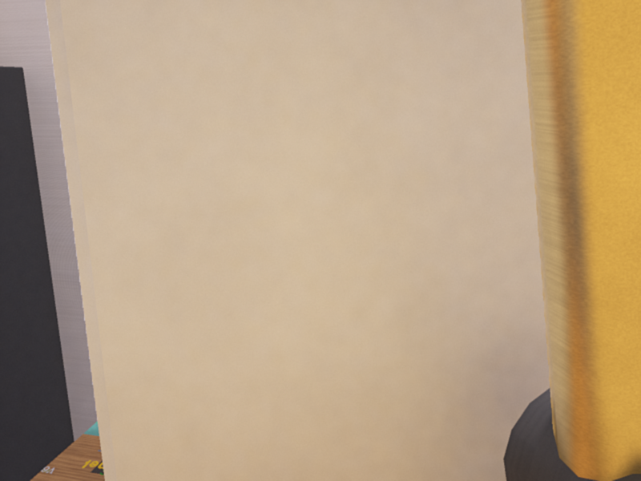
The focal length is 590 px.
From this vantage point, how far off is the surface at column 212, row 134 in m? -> 0.348 meters
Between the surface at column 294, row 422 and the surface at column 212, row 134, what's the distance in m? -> 0.201 meters
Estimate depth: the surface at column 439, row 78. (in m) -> 0.361 meters
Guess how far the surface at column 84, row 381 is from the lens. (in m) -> 1.741 meters
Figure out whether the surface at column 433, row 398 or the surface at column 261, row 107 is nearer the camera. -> the surface at column 261, row 107
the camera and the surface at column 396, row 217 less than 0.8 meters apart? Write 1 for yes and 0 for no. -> 1
